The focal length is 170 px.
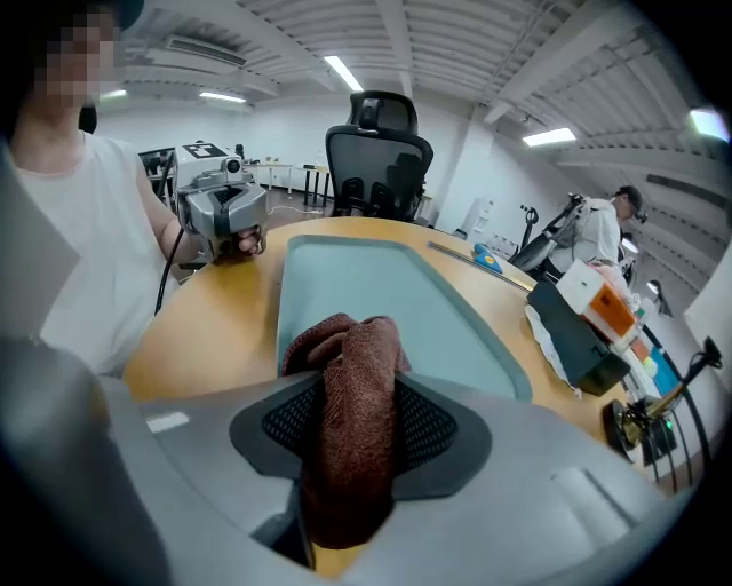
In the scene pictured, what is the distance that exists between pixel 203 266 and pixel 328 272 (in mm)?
189

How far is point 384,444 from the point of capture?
64mm

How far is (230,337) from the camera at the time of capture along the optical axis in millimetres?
133

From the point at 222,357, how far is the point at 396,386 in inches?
5.51

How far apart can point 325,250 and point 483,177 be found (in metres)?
4.252

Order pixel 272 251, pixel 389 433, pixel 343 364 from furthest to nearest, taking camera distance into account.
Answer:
pixel 272 251
pixel 343 364
pixel 389 433

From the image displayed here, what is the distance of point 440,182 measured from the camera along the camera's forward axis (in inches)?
127.73

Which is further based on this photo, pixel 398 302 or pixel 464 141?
pixel 464 141

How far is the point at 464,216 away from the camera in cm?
335.5

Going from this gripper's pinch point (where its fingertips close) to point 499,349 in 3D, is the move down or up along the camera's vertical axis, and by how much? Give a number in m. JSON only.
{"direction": "down", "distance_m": 0.023}

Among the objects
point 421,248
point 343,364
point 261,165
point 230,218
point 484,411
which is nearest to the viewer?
point 484,411

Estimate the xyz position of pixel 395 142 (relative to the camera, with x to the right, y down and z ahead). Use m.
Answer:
(0.131, -0.585, 0.572)

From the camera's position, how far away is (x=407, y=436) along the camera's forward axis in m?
0.070

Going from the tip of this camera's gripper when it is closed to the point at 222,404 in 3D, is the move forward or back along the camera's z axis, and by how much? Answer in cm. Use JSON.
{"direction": "back", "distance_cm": 5.8}

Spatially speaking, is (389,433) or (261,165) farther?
(261,165)

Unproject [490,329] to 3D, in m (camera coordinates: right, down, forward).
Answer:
(0.164, 0.053, 0.191)

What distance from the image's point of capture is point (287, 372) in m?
0.106

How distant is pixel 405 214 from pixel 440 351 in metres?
0.764

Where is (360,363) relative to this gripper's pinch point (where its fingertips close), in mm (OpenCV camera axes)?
(6, -13, -19)

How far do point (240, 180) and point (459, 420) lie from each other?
0.286 m

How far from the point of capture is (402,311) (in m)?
0.210

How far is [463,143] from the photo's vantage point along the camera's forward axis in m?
2.650

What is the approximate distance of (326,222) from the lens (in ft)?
1.373

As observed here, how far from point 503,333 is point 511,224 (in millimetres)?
4493

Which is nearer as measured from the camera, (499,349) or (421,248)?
(499,349)

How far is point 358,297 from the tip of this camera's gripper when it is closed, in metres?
0.116

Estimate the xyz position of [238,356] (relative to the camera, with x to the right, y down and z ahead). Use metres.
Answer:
(-0.105, 0.058, 0.123)
